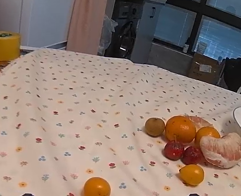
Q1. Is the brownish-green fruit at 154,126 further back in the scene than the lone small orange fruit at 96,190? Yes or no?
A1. yes

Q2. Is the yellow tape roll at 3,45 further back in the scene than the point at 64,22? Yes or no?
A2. no

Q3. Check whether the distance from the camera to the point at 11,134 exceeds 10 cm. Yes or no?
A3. yes

